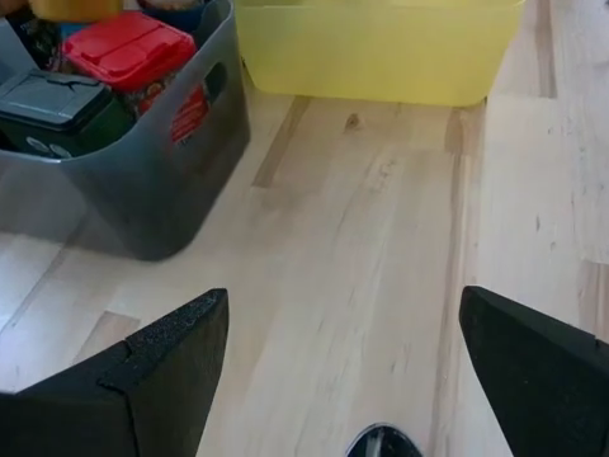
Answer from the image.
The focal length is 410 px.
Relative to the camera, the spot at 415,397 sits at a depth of 16 centimetres.
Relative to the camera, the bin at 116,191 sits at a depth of 18 centimetres.
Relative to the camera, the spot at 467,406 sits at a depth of 16 centimetres.
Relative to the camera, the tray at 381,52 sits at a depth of 25 centimetres.
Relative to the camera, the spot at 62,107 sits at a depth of 17 centimetres.
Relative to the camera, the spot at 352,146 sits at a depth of 26 centimetres.
